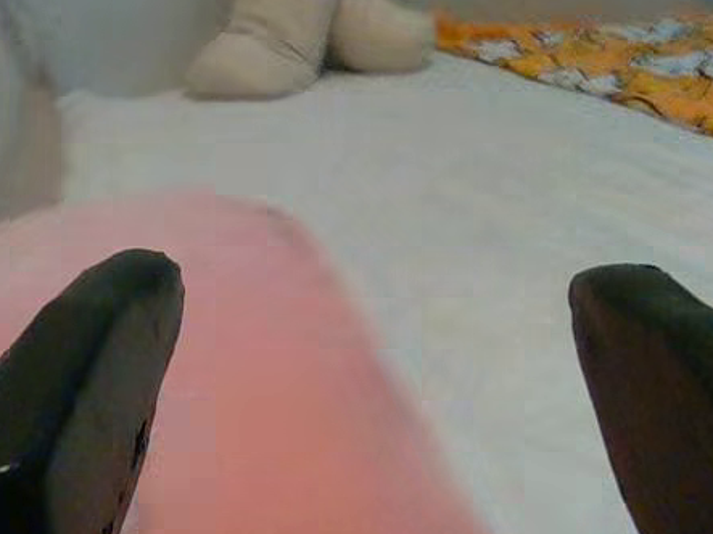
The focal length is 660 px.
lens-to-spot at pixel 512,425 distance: 0.406 meters
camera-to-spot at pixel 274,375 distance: 0.274 meters
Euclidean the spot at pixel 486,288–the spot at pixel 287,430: 0.322 meters
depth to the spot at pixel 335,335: 0.319 meters
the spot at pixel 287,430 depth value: 0.250 meters
